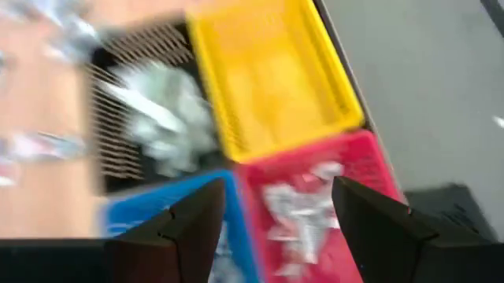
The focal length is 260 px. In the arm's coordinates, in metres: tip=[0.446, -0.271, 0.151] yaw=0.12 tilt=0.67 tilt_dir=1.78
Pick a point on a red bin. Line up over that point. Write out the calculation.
Red bin: at (316, 196)
Where the gripper would land: (273, 206)
Gap right in the image ≈ 0.039 m
Gap up in the image ≈ 0.009 m
Image right, in the arm's axes = (cos(yaw), sin(yaw)) = (cos(0.12), sin(0.12)) = (0.993, 0.120)
Image up, in the arm's axes = (-sin(yaw), cos(yaw)) = (-0.120, 0.993)
Move = gap right * image right + gap up * image up = 0.039 * (0.993, 0.120) + 0.009 * (-0.120, 0.993) = (0.038, 0.014) m
New position = tip + move = (0.446, -0.271) + (0.038, 0.014) = (0.484, -0.257) m
Length of the move = sqrt(0.038^2 + 0.014^2) = 0.040 m
Lined up before the move (within 0.02 m)? 0.040 >= 0.02, so no
